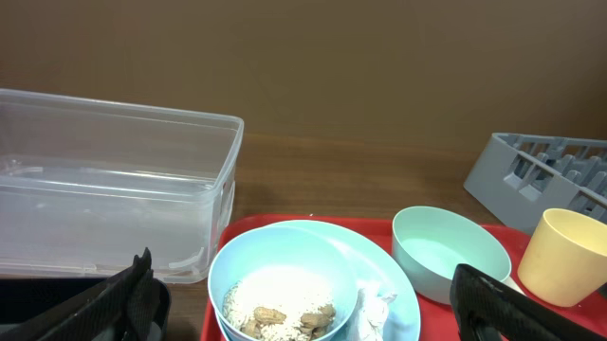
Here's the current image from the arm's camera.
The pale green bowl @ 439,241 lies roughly 13 inches from the fingertips.
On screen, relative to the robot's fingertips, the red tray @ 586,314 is lower.
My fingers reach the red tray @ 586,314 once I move 12 inches to the right, 8 inches down and 6 inches forward.
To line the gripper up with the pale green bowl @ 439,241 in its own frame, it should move 7 inches to the right and 7 inches down.
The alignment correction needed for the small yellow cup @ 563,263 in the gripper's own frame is 10 inches to the right and 5 inches down.
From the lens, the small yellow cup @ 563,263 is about 12 inches away.
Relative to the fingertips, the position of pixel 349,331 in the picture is lower.
